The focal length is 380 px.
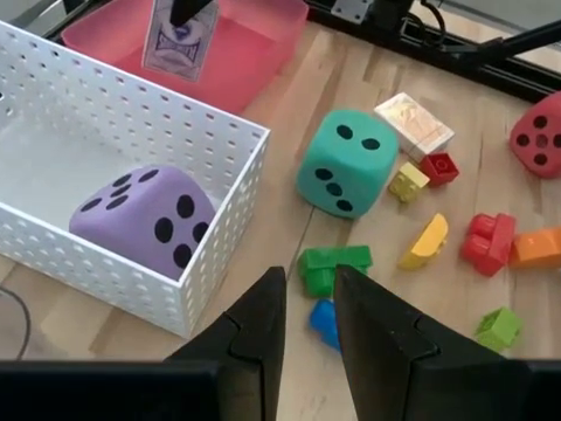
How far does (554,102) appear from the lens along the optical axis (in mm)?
463

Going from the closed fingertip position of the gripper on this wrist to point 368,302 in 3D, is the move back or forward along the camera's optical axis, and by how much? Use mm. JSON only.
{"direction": "back", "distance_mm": 29}

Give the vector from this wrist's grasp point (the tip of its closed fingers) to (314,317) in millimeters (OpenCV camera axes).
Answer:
(20, 72, 214)

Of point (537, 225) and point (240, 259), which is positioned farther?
point (537, 225)

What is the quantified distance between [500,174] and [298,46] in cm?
33.3

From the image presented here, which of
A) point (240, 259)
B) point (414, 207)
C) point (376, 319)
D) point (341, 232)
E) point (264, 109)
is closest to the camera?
point (376, 319)

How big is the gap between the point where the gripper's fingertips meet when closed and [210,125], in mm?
225

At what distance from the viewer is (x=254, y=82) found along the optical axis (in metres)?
0.466

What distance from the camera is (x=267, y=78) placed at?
19.67 inches

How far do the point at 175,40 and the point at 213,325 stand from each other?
0.417m

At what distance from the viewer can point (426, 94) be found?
1.812 ft

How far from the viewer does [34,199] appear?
1.164 feet

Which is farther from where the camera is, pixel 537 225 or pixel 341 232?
pixel 537 225

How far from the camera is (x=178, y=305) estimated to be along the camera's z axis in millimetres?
242

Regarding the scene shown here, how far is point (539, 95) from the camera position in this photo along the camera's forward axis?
57.4cm

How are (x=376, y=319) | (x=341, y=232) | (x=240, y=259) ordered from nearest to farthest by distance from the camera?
(x=376, y=319)
(x=240, y=259)
(x=341, y=232)

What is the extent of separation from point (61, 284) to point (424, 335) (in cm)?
33.7

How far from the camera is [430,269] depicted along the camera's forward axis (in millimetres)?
395

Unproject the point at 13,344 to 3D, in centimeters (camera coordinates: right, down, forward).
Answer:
(-21.0, 10.5, 29.2)

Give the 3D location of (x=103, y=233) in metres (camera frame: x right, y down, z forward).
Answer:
(-0.116, 0.015, 0.245)

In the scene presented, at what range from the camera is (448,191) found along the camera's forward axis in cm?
45.8

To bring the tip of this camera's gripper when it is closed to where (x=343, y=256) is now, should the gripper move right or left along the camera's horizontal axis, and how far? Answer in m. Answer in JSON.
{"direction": "right", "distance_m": 0.048}

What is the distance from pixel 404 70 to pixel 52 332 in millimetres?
558

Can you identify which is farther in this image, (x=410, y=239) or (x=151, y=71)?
(x=151, y=71)

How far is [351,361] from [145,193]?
0.683ft

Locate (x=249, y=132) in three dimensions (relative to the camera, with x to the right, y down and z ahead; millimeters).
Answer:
(-24, -61, 296)

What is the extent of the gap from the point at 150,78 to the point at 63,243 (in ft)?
0.996
